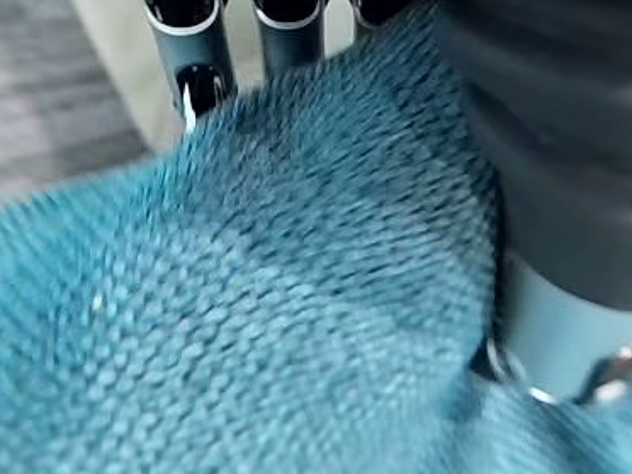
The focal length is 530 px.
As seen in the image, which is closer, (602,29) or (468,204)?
(602,29)

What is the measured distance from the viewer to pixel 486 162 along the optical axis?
8.3 cm

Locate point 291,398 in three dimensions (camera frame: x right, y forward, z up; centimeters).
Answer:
(-0.4, 8.7, -2.5)

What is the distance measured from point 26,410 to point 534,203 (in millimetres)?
80

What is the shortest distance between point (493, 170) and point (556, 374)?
0.044m

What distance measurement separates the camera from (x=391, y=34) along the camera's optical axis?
0.090 m

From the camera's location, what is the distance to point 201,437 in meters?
0.085

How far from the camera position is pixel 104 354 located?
3.30 inches

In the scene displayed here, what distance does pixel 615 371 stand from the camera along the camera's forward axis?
97 mm

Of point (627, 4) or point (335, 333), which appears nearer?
point (627, 4)

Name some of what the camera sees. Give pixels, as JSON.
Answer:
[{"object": "blue weave", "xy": [242, 413]}]

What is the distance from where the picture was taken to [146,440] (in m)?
0.083

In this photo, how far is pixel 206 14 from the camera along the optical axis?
0.128 m

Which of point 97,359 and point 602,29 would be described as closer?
point 602,29

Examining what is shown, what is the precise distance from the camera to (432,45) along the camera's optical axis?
86 mm

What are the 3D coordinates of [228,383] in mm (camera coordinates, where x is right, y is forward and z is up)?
(-13, 85, -22)
